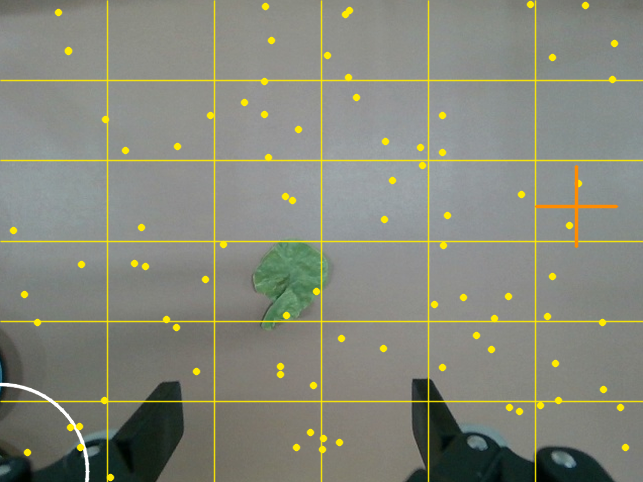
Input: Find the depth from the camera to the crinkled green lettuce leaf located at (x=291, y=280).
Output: 60.6 cm or so.
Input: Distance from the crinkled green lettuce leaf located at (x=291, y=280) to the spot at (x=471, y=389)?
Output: Roughly 34.1 cm.
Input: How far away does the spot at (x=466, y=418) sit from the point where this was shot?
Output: About 63.0 cm.
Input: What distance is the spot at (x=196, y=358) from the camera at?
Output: Maybe 61.7 cm.
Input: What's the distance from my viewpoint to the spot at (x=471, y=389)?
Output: About 62.7 cm.
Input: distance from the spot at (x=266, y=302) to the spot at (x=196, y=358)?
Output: Estimated: 14.2 cm.
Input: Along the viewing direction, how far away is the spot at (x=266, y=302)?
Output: Estimated at 61.4 cm.
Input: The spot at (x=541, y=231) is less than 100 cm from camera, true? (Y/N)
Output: Y.
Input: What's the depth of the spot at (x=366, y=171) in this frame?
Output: Depth: 60.4 cm.
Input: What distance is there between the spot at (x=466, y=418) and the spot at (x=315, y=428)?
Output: Roughly 24.6 cm in a straight line.
